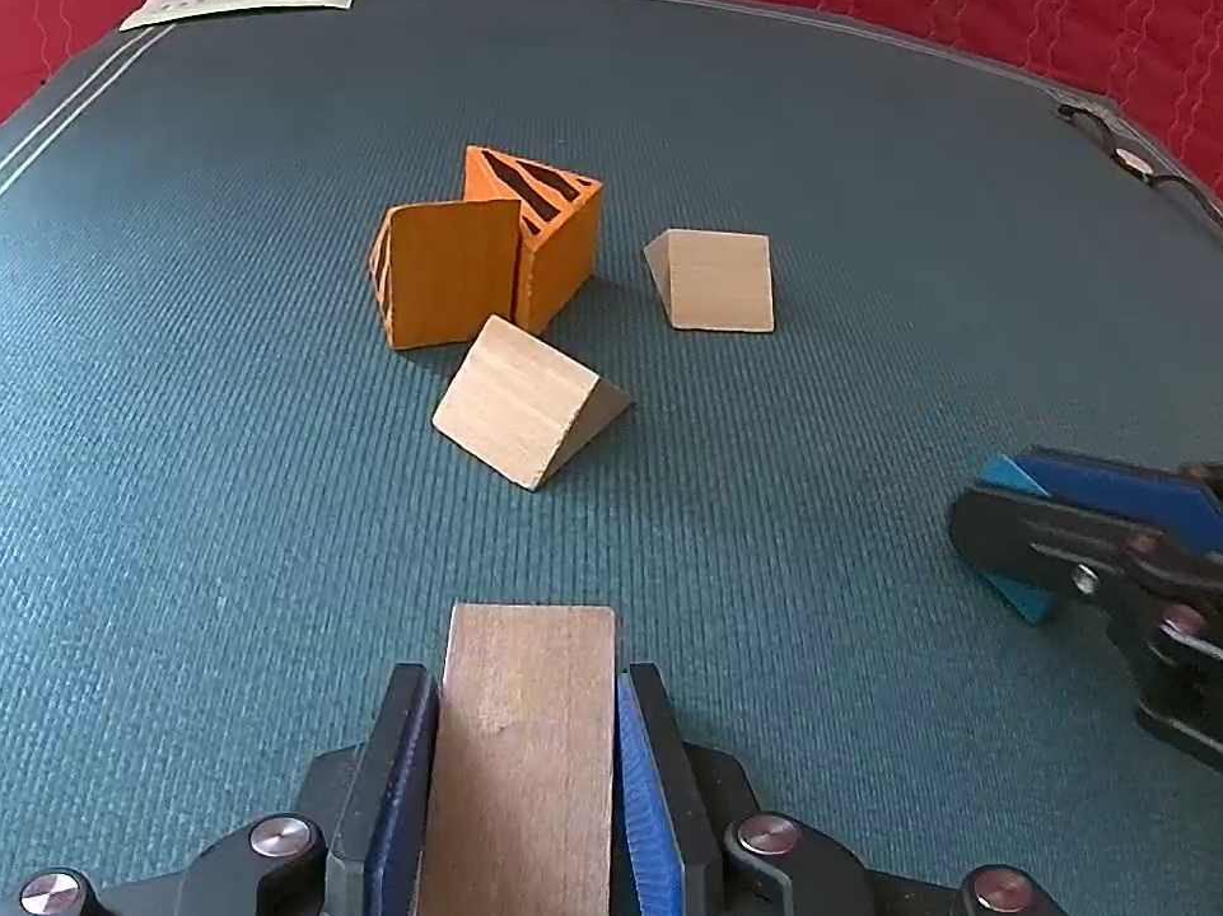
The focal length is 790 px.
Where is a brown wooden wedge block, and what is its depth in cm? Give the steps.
Position in the image: (524, 407)
Edge pixels: (493, 467), (563, 355)
Span in the image = √((563 - 493)² + (467 - 355)²) = 132 px
True span ≈ 2.8 cm
Depth = focal length × true span / span in the image = 790 × 2.8 / 132 = 16.8 cm
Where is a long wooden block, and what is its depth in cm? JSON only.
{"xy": [517, 849], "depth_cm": 10.2}
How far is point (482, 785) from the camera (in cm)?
10.8
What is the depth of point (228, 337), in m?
0.189
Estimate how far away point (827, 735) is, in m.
0.131
